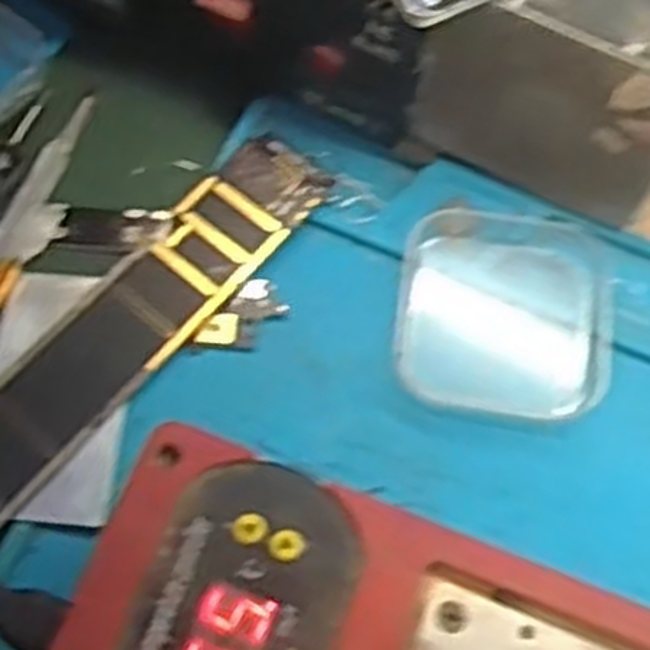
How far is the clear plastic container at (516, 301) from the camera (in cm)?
35.2
